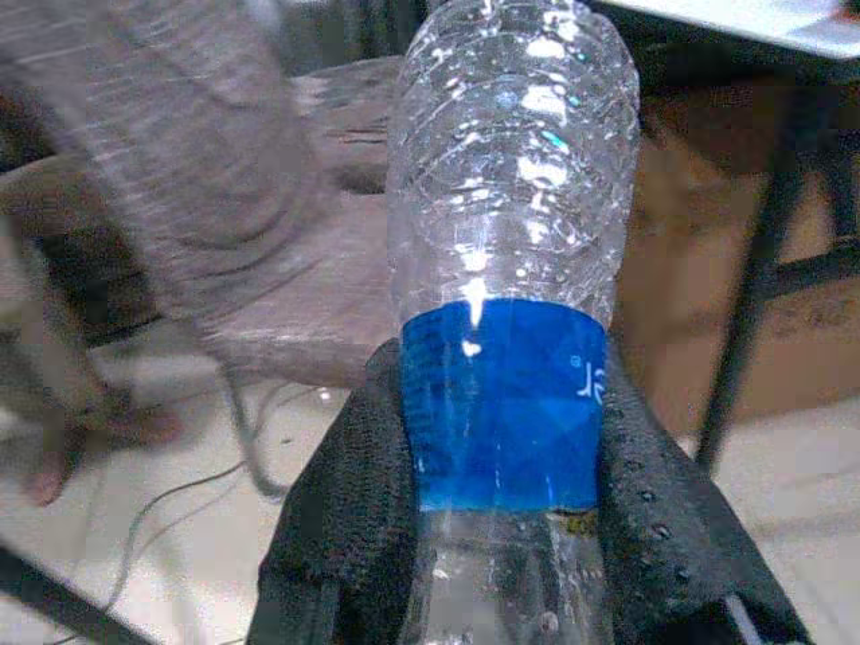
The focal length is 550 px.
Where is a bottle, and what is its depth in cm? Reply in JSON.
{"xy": [515, 131], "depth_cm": 8.0}
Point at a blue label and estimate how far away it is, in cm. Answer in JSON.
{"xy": [503, 383], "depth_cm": 6.5}
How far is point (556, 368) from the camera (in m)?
0.066
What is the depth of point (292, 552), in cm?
5.9
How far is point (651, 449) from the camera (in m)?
0.065
